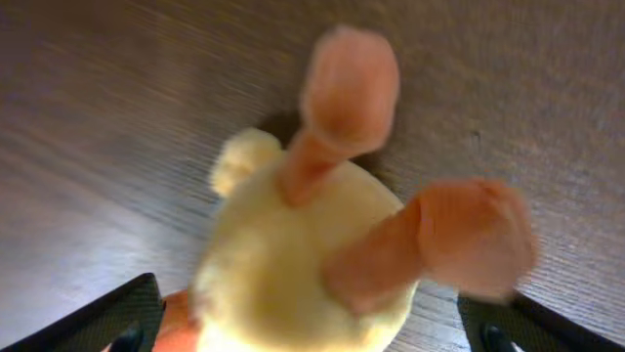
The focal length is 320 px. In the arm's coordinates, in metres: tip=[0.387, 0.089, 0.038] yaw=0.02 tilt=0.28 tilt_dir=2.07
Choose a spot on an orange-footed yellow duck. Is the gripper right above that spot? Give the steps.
Orange-footed yellow duck: pixel (283, 264)
Spot straight below the gripper: (310, 288)
Gap right in the image ≈ -0.007 m
Gap up in the image ≈ 0.011 m
Image right, in the arm's axes = (cos(yaw), sin(yaw)) = (cos(0.02), sin(0.02)) = (1.000, 0.020)
Image up, in the arm's axes = (-sin(yaw), cos(yaw)) = (-0.020, 1.000)
Move = gap right × image right + gap up × image up = -0.007 × (1.000, 0.020) + 0.011 × (-0.020, 1.000) = (-0.007, 0.011) m
Target = tip + move = (0.387, 0.089) + (-0.007, 0.011) = (0.380, 0.100) m
Length of the move = √((-0.007)² + 0.011²) = 0.013 m
Lined up (within 0.02 m)? 0.013 < 0.02, so yes
